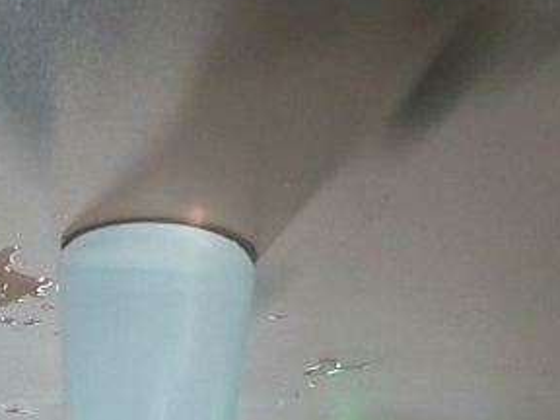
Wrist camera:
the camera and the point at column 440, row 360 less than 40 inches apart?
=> yes
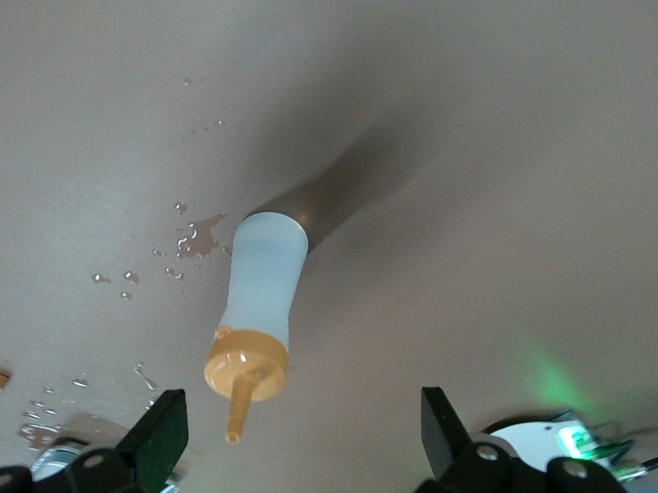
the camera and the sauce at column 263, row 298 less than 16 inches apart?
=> yes
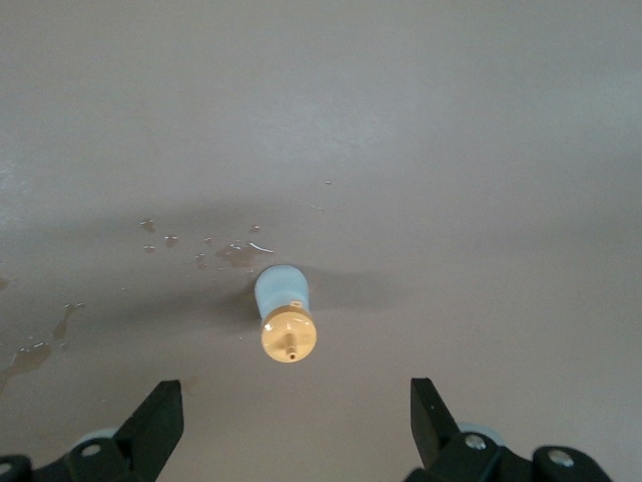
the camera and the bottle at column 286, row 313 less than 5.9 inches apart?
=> no
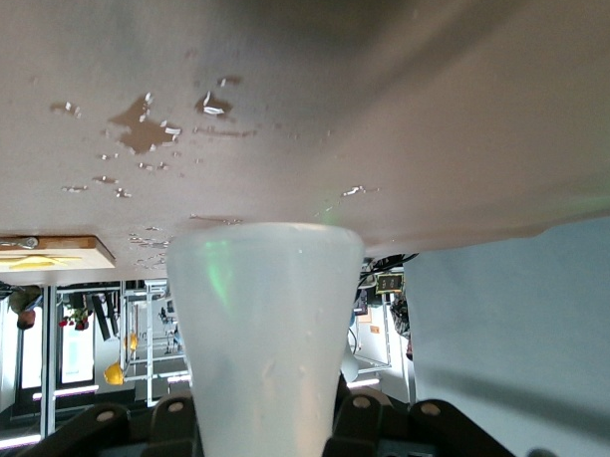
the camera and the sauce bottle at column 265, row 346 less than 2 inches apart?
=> no
